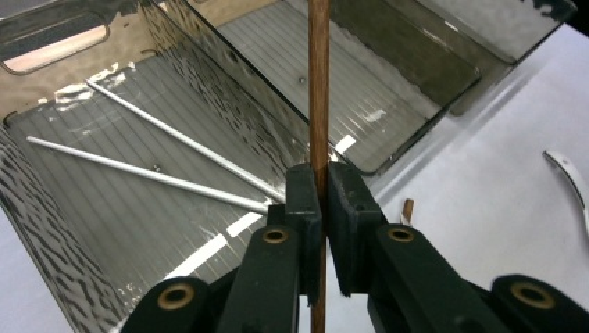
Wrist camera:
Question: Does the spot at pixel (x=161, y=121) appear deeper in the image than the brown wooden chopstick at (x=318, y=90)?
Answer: Yes.

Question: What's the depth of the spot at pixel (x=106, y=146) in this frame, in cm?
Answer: 26.2cm.

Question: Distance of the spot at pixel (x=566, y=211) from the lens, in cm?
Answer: 28.8cm.

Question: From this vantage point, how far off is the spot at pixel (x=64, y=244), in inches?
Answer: 7.6in.

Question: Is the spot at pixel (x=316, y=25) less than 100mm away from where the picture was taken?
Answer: Yes.

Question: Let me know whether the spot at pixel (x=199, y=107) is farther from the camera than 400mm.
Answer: No.

